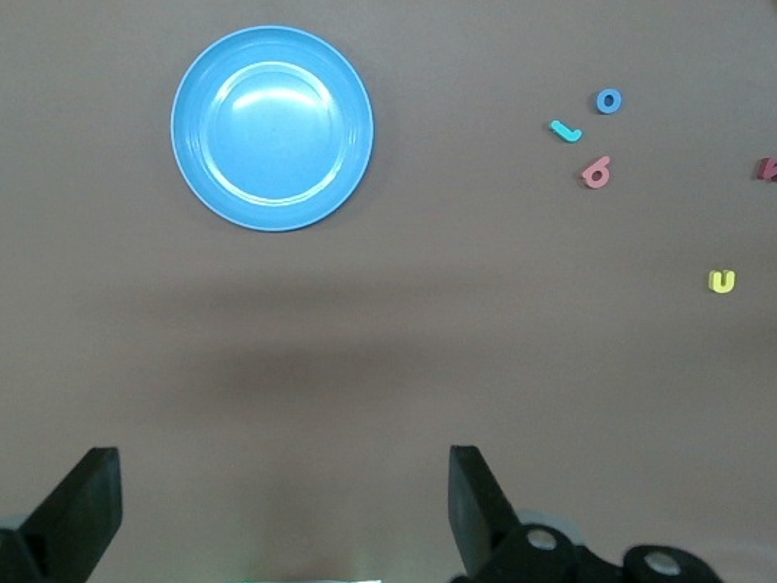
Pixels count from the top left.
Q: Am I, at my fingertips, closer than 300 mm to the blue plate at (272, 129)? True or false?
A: false
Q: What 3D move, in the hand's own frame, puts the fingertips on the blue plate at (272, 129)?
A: left by 41 mm, up by 146 mm, forward by 415 mm
